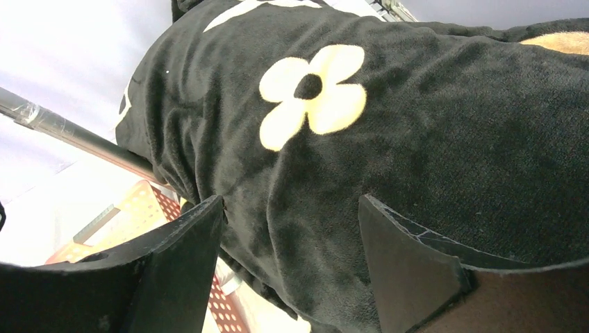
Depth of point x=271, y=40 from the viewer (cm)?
approx. 28.0 centimeters
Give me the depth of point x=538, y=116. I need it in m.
approx. 0.184 meters
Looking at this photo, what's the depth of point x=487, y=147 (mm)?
approx. 185 millimeters
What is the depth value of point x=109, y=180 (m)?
approx. 0.606 meters
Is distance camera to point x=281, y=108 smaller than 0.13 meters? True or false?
false
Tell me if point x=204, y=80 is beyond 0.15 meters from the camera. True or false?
true
